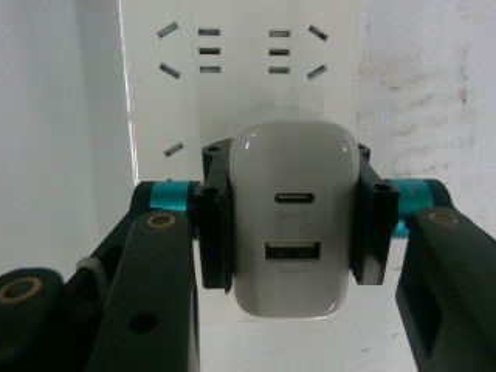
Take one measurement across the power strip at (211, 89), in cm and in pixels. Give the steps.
Actual size ≈ 8.4 cm
Edges: (127, 89), (354, 89)
Size in the image = 354 - 127 = 227 px
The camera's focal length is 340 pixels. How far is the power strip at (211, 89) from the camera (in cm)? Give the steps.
Distance from the camera = focal length · actual size / size in the image = 340 · 8.4 / 227 = 12.6 cm
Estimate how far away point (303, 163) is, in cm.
8.6
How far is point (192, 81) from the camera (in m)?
0.122
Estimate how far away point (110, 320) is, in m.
0.050
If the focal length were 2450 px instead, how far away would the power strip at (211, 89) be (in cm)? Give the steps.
Distance from the camera = focal length · actual size / size in the image = 2450 · 8.4 / 227 = 90.7 cm
